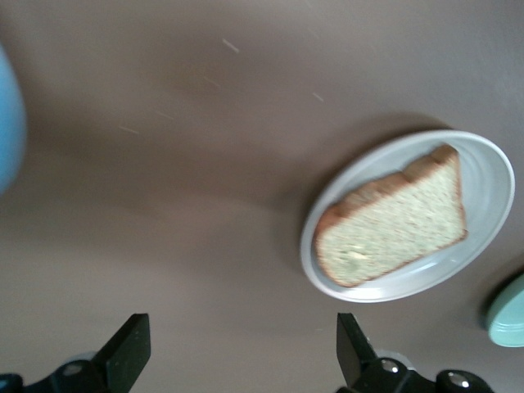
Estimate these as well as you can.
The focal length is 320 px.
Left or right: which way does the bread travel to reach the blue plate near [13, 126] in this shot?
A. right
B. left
B
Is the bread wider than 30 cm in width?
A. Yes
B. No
B
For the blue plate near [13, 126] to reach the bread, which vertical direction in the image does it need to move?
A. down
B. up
A
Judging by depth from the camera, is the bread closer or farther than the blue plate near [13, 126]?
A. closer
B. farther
B
